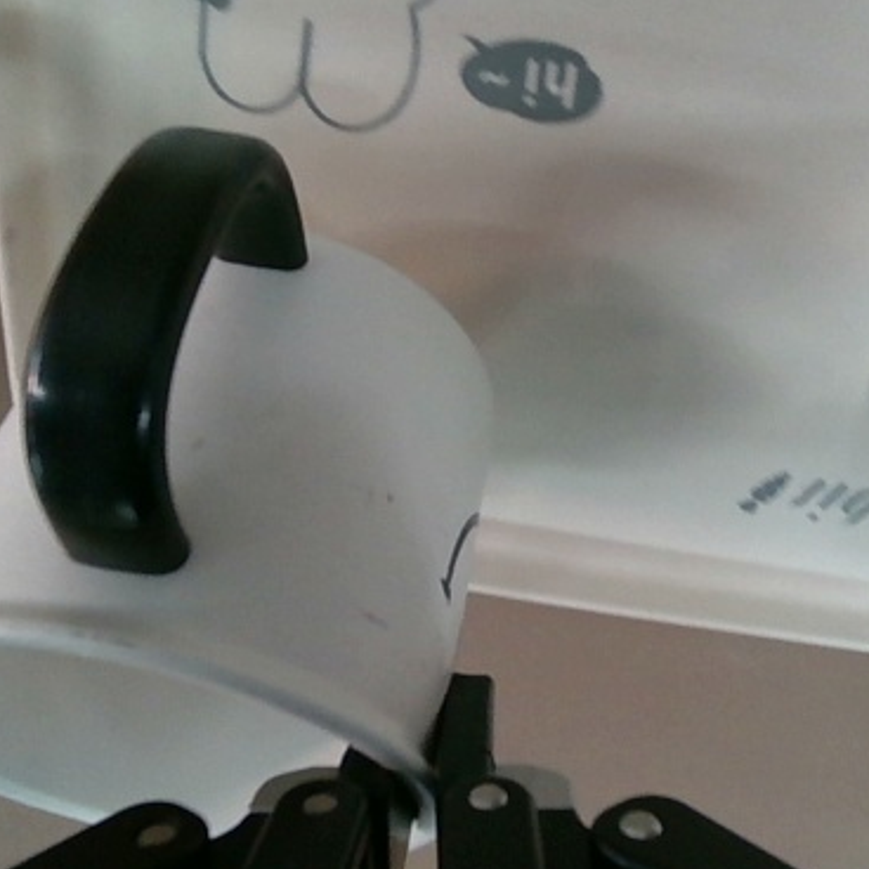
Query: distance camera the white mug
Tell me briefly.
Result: From the viewpoint of this photo, the white mug is 117 mm away.
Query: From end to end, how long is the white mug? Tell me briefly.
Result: The span of the white mug along its longest direction is 117 mm.
